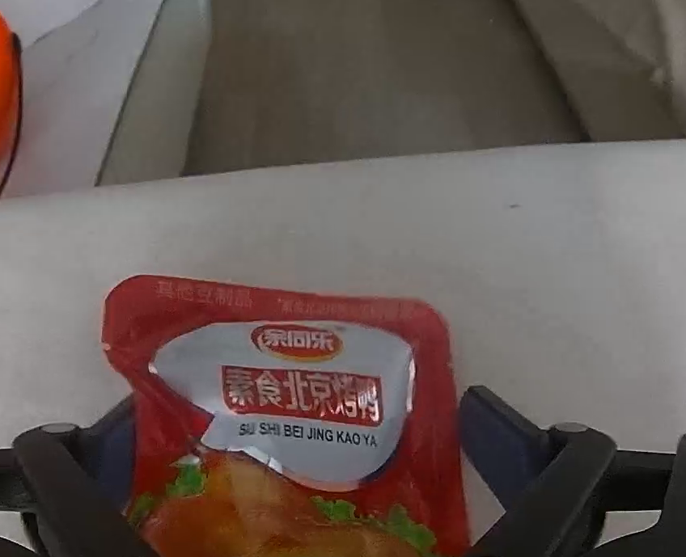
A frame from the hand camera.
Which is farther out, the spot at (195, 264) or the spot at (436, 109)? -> Farther: the spot at (436, 109)
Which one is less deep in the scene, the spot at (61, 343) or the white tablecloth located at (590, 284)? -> I'd say the spot at (61, 343).
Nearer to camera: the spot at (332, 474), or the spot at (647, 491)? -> Going with the spot at (647, 491).
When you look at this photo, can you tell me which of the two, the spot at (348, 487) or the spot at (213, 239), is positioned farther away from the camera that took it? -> The spot at (213, 239) is deeper.
